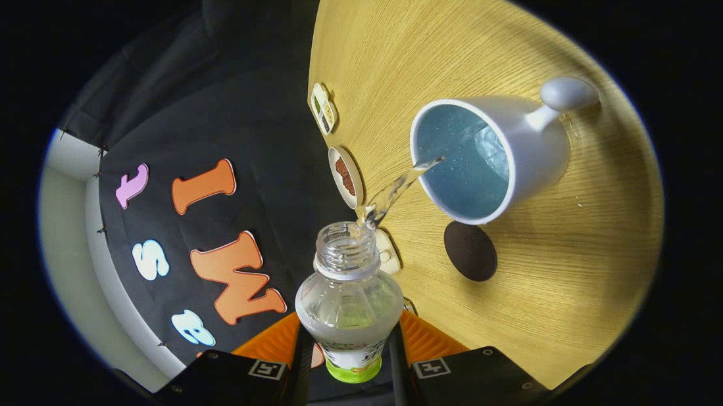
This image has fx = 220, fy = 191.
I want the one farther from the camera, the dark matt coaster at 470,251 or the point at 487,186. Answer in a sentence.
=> Depth comparison of the dark matt coaster at 470,251 and the point at 487,186: the farther is the dark matt coaster at 470,251.
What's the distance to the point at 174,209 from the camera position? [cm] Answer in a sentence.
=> The point at 174,209 appears at a camera distance of 64.8 cm.
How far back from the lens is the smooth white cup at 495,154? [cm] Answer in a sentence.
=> The smooth white cup at 495,154 appears at a camera distance of 17.5 cm.
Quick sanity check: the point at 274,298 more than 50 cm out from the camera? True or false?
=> True
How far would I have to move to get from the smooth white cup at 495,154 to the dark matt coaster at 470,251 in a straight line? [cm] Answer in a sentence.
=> Measured point to point, the smooth white cup at 495,154 and the dark matt coaster at 470,251 are 19.0 cm apart.
